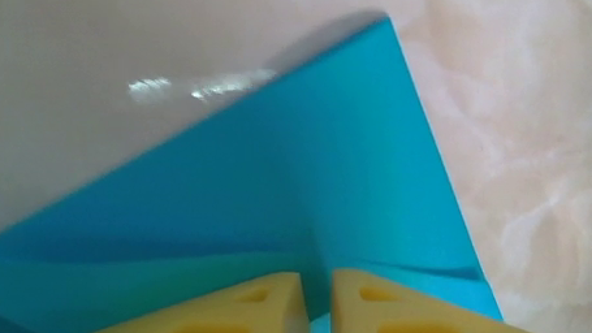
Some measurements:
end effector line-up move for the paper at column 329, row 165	0.3 cm to the right, 2.1 cm up
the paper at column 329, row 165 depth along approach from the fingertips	1.0 cm
